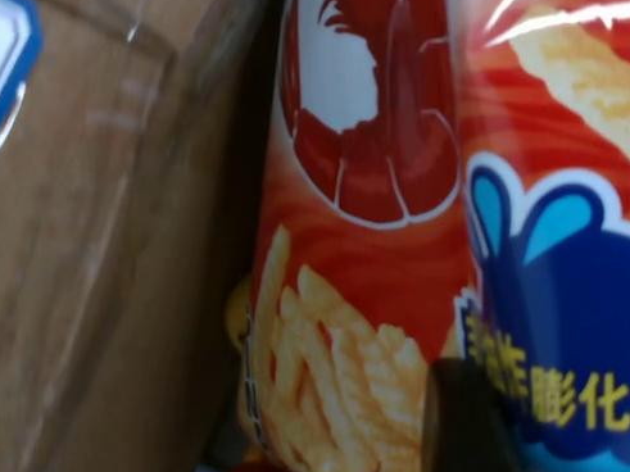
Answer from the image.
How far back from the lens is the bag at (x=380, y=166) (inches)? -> Approx. 5.6 inches
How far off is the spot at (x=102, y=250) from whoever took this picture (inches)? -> Approx. 6.4 inches
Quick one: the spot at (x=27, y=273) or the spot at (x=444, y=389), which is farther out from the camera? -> The spot at (x=27, y=273)
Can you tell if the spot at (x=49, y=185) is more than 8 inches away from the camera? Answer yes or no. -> No
